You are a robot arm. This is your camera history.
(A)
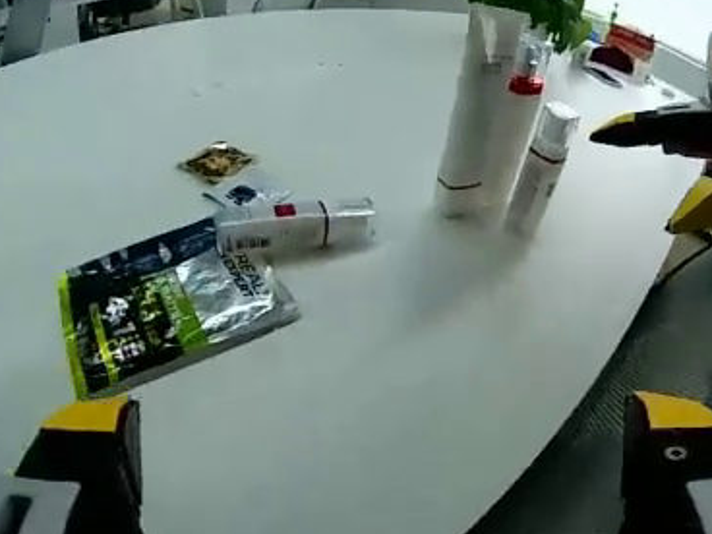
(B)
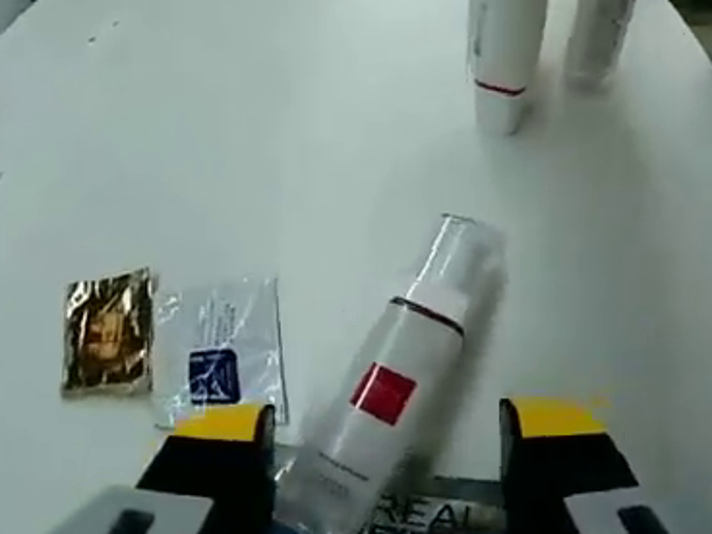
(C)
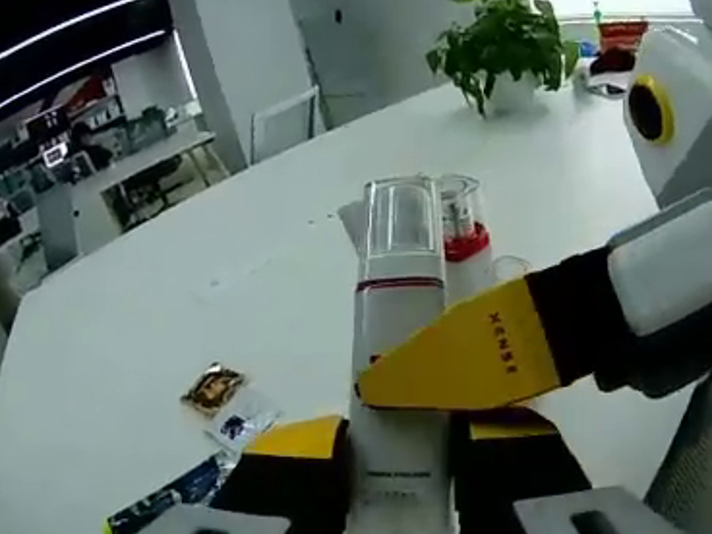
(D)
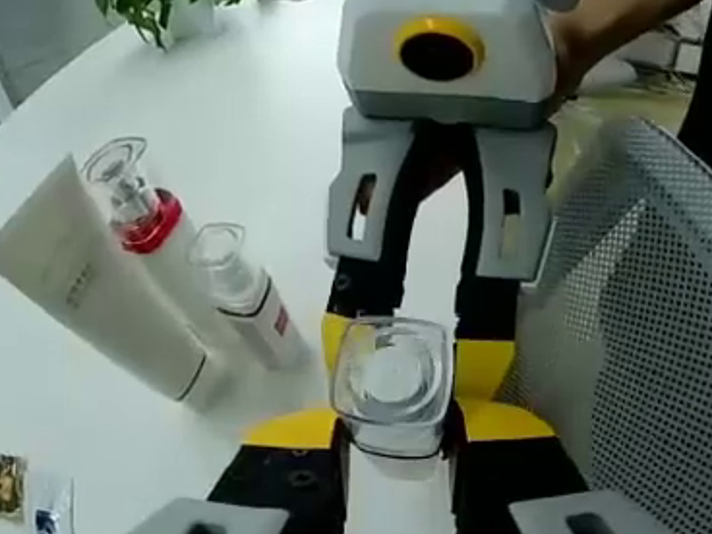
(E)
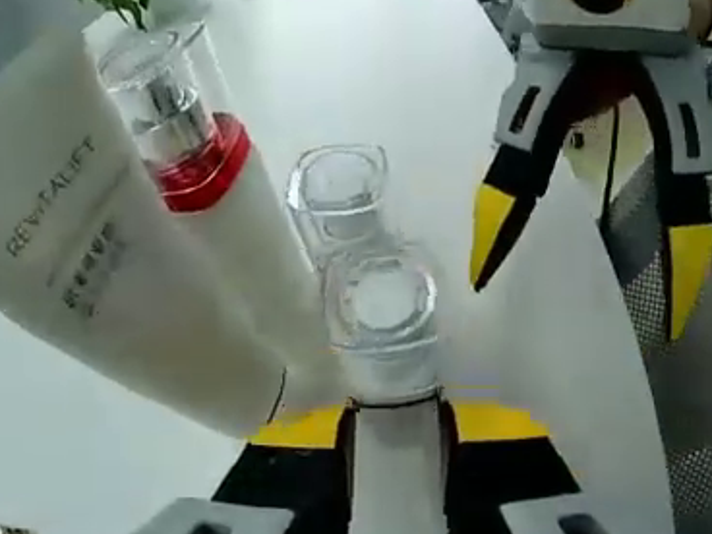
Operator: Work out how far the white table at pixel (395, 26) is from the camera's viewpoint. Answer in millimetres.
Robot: 458 mm.
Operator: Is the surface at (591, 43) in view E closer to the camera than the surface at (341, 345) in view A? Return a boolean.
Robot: True
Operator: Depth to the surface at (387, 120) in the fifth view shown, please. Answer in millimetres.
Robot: 331 mm.
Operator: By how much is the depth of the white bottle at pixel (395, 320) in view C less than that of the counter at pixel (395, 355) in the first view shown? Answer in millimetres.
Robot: 142 mm.
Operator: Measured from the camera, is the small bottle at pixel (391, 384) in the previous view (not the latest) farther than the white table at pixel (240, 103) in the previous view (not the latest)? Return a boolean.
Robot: False
